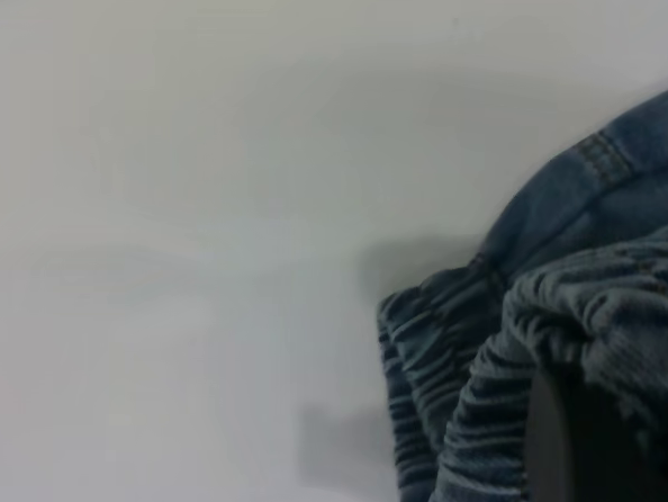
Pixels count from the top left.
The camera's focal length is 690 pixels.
* **the point at [238, 495]–the point at [341, 289] distance (inches):** 3
* **distance camera to the point at [244, 343] (inches):** 11
* **estimated depth of the point at [195, 466] (inches):** 11
* **the point at [238, 495] depth value (inches):** 10
* **camera range to the point at [326, 27] (inches):** 11
* **viewer distance to the point at [155, 328] (inches):** 11
* **the point at [626, 5] depth (inches):** 10
